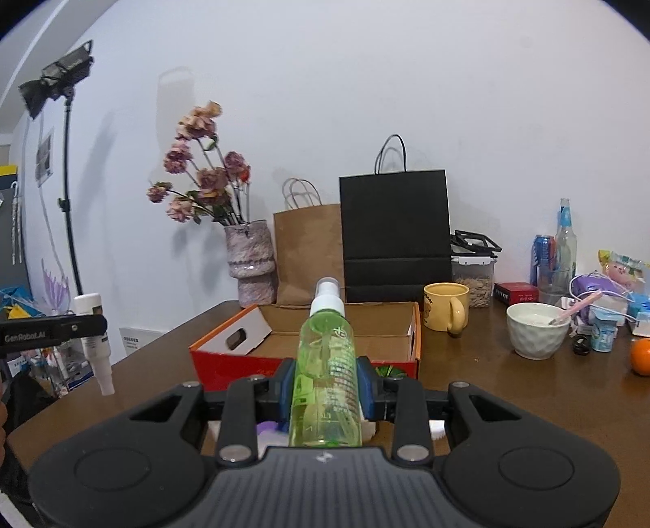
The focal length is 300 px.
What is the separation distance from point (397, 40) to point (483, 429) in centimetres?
93.2

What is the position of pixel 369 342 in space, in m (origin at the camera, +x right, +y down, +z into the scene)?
(0.082, 0.093, 0.558)

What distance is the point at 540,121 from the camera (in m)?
0.557

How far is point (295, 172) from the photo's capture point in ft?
2.657

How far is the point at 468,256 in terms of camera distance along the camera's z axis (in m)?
0.631

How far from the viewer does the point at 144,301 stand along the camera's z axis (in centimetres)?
115.5

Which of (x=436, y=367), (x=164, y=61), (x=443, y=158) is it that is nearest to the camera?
(x=436, y=367)

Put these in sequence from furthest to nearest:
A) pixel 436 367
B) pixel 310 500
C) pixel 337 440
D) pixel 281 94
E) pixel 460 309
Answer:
1. pixel 281 94
2. pixel 460 309
3. pixel 436 367
4. pixel 337 440
5. pixel 310 500

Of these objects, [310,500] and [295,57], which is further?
[295,57]

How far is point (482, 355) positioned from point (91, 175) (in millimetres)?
1718

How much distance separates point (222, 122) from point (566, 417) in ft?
3.628

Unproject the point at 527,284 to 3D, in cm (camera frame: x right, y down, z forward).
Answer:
(53.3, -2.2, 67.5)

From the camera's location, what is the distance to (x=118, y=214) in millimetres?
1078

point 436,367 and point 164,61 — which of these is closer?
point 436,367

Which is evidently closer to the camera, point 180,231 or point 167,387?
point 167,387

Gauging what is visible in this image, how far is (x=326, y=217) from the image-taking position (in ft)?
2.507

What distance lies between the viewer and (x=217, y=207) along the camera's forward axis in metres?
0.783

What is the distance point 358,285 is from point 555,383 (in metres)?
0.497

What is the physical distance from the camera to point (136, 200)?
40.32 inches

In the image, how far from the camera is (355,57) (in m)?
0.657

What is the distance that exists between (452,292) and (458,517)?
62.4cm

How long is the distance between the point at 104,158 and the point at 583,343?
70.12 inches

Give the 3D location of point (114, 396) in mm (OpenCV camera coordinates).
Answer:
(-370, 181, 411)
